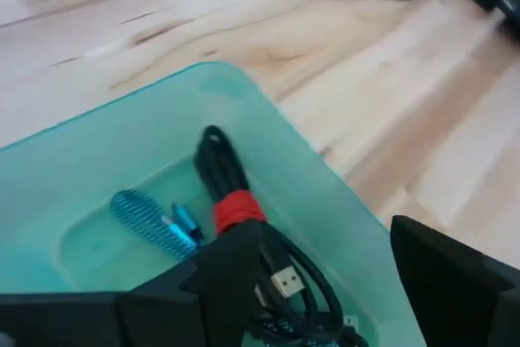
offset from gripper axis to the translucent teal tray near <61, 249>: left 5 inches, then down 1 inch
